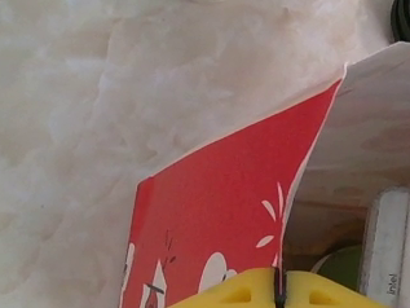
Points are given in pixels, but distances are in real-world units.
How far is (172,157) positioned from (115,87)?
6.1 cm

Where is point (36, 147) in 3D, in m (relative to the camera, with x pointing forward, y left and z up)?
(0.338, 0.104, 0.005)

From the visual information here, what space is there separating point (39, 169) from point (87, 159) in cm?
2.9

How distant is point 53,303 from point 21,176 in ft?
0.259

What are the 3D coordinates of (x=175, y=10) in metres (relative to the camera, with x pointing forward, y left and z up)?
(0.373, 0.021, 0.105)

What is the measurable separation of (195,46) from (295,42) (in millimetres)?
79

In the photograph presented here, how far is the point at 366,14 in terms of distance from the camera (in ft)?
1.336

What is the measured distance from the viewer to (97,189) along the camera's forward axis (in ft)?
1.118

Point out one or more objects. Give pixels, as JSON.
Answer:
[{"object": "green cup", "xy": [340, 264]}]

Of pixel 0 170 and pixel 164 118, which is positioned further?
pixel 164 118

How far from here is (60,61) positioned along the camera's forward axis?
0.350m

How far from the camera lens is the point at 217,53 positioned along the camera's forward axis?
37.4cm

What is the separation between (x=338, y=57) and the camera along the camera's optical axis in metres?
0.394

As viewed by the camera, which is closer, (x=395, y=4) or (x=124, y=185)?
(x=124, y=185)

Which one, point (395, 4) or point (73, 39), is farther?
point (395, 4)

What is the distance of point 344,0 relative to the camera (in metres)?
0.405

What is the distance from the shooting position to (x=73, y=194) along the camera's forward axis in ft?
1.108

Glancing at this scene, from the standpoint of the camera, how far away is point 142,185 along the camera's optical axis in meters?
0.325
